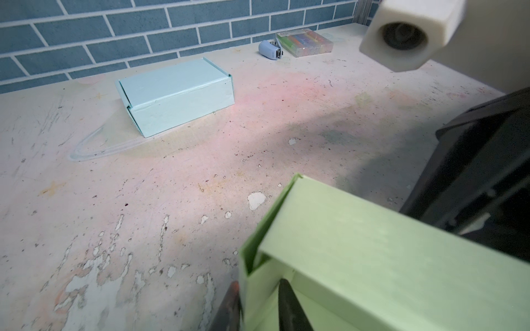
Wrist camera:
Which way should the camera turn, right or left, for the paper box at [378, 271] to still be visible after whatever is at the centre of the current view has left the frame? Right.
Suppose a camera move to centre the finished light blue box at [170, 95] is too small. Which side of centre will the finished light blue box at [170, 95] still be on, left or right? Left.
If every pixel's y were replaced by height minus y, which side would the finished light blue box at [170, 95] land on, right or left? Left.
